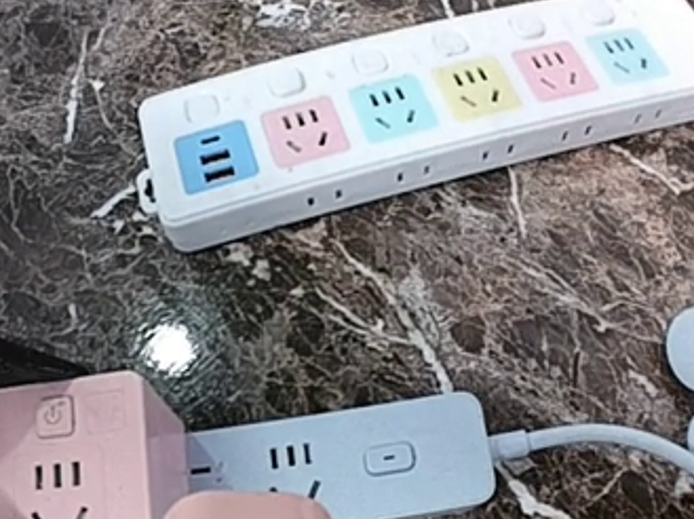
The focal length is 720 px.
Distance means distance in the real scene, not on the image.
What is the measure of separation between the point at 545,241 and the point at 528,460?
102mm

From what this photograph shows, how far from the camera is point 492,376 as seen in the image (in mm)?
301

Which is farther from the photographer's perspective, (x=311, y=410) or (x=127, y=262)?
(x=127, y=262)

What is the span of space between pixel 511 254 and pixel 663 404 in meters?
0.096

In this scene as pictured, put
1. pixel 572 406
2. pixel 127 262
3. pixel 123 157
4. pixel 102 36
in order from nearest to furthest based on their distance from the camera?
1. pixel 572 406
2. pixel 127 262
3. pixel 123 157
4. pixel 102 36

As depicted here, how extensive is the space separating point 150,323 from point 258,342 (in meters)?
0.051

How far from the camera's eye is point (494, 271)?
323 mm

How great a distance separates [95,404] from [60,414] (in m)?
0.012

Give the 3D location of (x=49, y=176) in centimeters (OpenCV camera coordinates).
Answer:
(-15.6, -4.7, 36.1)

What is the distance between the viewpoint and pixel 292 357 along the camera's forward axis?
1.011 feet

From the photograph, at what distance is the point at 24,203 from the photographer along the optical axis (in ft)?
1.161

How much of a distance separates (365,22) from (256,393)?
8.66 inches

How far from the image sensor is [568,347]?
1.002 feet

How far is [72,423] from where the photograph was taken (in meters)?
0.208

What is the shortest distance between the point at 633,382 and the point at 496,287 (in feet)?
0.243

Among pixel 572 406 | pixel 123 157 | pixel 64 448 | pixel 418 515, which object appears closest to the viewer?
pixel 64 448

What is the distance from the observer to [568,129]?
1.085 feet

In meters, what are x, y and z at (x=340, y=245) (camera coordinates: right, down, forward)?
(-0.003, -0.006, 0.332)

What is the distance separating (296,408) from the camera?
29.8 centimetres

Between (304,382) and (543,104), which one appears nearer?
(304,382)

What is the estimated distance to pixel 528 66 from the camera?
33.9cm

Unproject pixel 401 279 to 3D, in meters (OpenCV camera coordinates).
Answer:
(0.024, 0.009, 0.323)

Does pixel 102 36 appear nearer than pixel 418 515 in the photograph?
No
